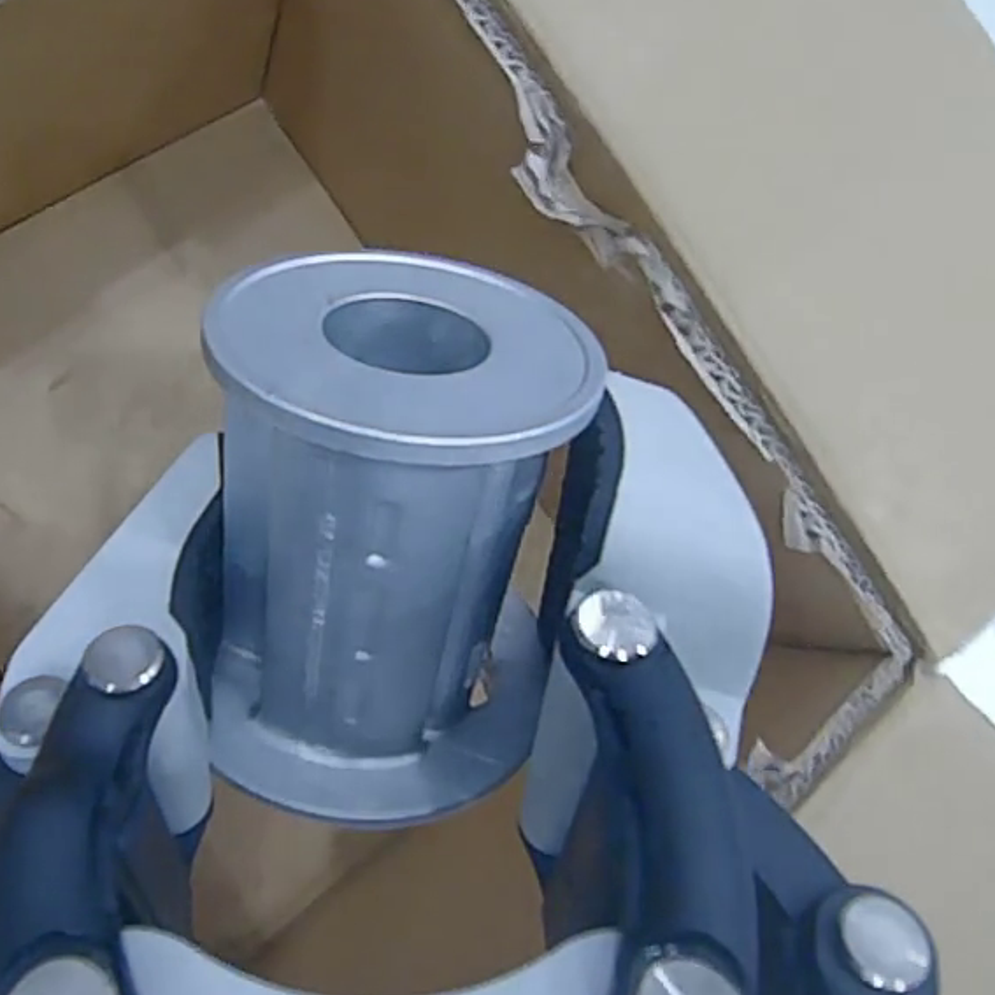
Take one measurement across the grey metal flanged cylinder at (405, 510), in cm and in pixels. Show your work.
Actual size ~ 7.2 cm
Opposite edges: (403, 255), (409, 821)
Apparent size = sqrt((409 - 403)**2 + (821 - 255)**2) = 566 px
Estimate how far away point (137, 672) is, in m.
0.084
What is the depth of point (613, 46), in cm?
23.0
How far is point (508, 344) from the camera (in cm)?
10.2
